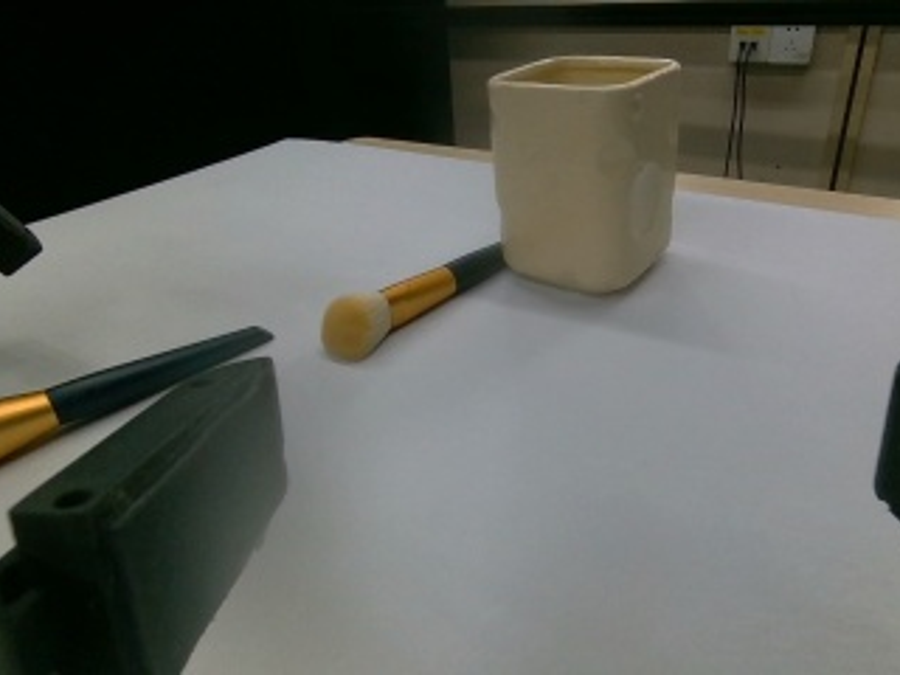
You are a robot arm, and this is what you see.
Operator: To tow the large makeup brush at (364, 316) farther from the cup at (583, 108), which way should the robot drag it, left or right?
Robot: Left.
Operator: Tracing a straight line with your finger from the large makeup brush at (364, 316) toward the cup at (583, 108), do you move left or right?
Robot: Right.
